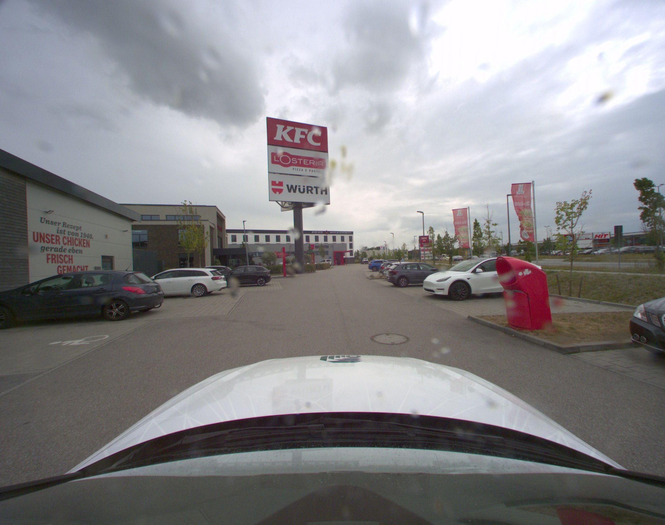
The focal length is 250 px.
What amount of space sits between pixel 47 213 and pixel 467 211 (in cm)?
2937

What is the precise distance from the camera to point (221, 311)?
331 inches

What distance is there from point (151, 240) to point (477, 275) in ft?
109

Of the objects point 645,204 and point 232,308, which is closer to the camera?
point 232,308

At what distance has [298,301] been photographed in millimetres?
10334

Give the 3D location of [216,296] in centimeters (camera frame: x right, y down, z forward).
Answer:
(-618, 178, 1277)

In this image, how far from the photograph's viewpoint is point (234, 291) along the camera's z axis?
14.8 m

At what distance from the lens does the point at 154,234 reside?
2903 cm

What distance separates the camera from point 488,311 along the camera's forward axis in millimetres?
7157

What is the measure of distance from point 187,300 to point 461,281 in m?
11.9

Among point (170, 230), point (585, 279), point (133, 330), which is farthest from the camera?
point (170, 230)

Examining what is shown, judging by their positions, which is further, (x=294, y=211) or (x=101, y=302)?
(x=294, y=211)

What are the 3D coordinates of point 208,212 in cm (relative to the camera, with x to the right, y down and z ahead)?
(-1742, -655, 3381)

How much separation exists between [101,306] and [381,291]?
10639 mm

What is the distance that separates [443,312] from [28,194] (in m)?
17.5

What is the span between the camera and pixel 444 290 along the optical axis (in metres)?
9.37

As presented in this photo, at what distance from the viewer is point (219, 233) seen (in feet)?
127

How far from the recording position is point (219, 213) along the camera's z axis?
36.6 meters

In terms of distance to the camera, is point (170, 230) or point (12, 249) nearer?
point (12, 249)

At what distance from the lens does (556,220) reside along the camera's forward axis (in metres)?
13.7

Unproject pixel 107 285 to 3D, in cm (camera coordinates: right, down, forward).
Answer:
(-679, 72, 736)

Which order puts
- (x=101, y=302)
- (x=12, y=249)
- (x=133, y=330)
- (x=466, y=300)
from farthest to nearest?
(x=12, y=249) → (x=466, y=300) → (x=101, y=302) → (x=133, y=330)

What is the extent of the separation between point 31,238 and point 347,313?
14546 mm
